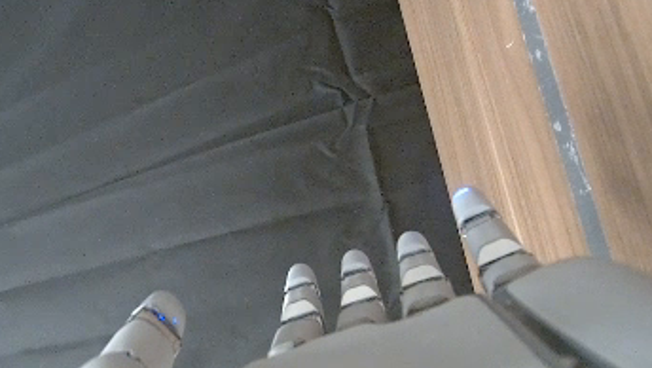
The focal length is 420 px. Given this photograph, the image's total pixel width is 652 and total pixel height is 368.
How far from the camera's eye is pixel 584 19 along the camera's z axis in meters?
0.209

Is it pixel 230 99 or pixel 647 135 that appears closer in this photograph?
pixel 647 135

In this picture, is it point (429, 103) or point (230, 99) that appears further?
point (230, 99)

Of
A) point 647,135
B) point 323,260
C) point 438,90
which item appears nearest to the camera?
point 647,135

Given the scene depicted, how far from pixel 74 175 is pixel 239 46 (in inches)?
11.02

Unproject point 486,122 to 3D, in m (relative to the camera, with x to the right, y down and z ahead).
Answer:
(0.116, -0.041, 0.347)

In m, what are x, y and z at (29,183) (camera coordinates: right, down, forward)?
(-0.426, -0.002, 0.546)

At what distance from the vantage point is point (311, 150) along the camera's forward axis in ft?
1.705

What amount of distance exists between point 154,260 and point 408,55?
1.270 ft

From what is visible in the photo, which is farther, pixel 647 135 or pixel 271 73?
pixel 271 73

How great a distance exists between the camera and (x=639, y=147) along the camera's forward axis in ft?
0.628

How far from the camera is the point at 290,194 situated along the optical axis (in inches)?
20.10

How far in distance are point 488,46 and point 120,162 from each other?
1.477ft

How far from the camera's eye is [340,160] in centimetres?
51.5

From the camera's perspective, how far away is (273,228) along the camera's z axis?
0.504 metres

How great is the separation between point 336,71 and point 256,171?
0.489 ft

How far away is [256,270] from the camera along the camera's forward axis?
495 mm

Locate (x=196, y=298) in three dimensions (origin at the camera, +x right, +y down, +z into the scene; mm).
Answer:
(-162, 131, 493)

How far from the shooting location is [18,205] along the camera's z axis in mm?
540

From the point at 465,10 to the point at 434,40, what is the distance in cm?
9.2

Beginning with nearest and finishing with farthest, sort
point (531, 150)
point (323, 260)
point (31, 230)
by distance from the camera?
1. point (531, 150)
2. point (323, 260)
3. point (31, 230)

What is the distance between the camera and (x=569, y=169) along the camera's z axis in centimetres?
24.6

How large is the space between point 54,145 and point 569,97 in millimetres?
600
